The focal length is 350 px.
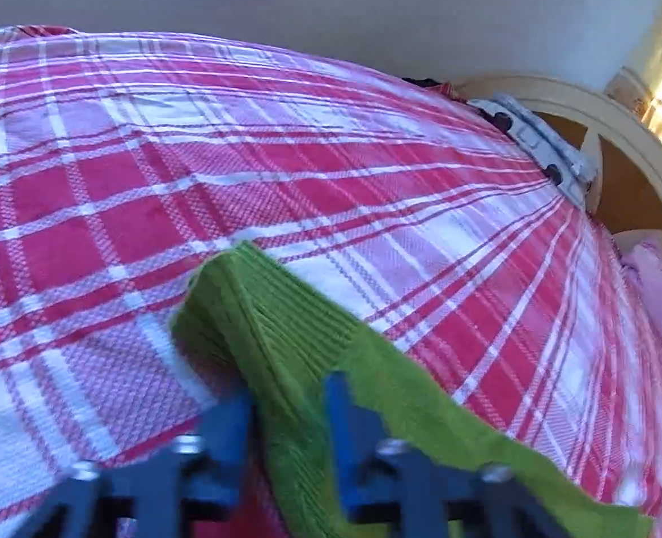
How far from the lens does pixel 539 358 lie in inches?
8.52

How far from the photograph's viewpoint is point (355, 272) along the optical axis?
0.586 ft

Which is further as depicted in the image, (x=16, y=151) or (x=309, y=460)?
(x=16, y=151)

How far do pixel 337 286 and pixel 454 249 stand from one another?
0.426 feet

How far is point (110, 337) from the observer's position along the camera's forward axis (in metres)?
0.10

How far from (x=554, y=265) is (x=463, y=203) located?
160 millimetres

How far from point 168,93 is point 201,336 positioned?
210 millimetres

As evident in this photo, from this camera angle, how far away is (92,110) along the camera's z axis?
0.17 m

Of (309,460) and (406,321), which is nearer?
(309,460)

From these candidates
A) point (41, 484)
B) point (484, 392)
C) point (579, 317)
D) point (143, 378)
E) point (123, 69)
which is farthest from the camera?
point (579, 317)

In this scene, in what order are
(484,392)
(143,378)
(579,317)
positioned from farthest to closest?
1. (579,317)
2. (484,392)
3. (143,378)

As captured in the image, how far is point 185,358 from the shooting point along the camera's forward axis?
10.6 centimetres

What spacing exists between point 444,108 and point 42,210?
2.920 ft

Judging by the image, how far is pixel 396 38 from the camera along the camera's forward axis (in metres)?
1.55

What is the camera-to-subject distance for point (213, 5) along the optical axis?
3.053 feet

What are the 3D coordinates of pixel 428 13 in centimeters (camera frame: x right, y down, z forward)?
(58.6, -143.5, 150.6)

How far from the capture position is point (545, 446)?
0.16 metres

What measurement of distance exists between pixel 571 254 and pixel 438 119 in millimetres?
354

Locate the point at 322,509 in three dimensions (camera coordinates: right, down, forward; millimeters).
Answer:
(-1, 74, 89)

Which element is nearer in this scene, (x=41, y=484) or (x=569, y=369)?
(x=41, y=484)

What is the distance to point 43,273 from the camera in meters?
0.10

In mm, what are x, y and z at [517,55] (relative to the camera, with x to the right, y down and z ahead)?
(940, -1053, 1287)

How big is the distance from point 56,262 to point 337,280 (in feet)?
0.41
